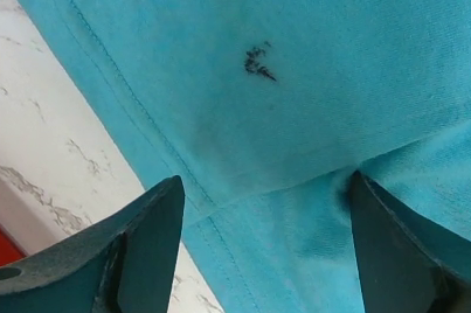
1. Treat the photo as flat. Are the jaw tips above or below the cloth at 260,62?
In the photo, the jaw tips are below the cloth at 260,62.
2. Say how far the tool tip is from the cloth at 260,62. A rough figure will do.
The Euclidean distance from the gripper fingertips to the cloth at 260,62 is 4 centimeters.
